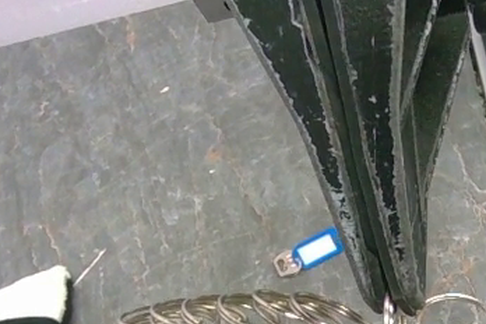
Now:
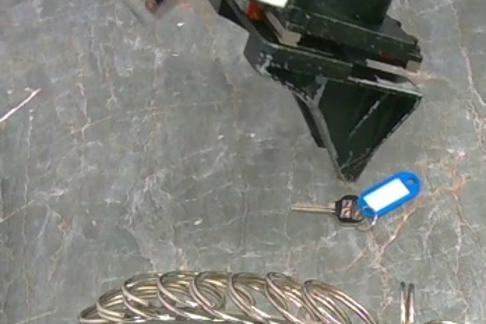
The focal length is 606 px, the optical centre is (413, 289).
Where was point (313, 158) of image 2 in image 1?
[338, 267]
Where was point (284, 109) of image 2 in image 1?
[307, 228]
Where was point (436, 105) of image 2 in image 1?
[438, 199]
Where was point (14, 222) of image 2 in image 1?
out of view
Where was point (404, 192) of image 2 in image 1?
hidden
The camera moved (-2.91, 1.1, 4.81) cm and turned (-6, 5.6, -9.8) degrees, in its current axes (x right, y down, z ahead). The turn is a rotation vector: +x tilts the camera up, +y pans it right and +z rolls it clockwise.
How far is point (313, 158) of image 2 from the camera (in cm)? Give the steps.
In image 1: (338, 267)
Lens distortion: small
Without the rotation = (338, 267) rotated by (6, -5.6, 9.8) degrees = (287, 184)
Disparity in x = 287 - 313 = -26 px
Pixels from centre = 287 - 413 = -126 px
Depth = (focal length * move right - pixels from centre * move ahead) / disparity = (606 * (-2.91) - (-126) * 4.81) / (-26) = (-1763.46 - (-606.06)) / (-26) = -1157.4 / (-26) = 44.5 cm
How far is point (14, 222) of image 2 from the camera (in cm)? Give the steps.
In image 1: out of view, so can't triangulate
Depth by eye ≈ 42.6 cm
